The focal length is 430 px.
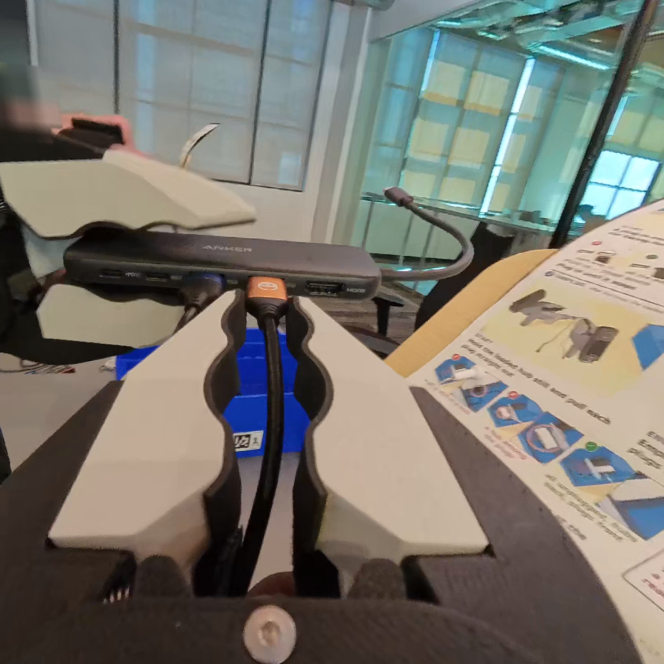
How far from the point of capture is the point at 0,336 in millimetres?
163

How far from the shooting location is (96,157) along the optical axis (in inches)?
5.43

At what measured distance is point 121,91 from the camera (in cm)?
421.7

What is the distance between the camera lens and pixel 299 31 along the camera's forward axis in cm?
480.8

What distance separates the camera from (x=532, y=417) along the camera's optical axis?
0.310 meters

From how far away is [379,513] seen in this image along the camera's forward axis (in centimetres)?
6.9

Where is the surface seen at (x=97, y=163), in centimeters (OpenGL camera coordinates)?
(-8.3, 5.9, -13.8)

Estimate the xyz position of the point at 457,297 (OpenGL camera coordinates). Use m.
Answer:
(0.108, 0.031, -0.418)

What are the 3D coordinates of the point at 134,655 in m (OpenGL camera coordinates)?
(-0.022, -0.036, -0.044)

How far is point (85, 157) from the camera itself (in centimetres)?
13.7

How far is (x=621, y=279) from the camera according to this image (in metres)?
0.353

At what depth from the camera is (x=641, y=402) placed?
0.947ft
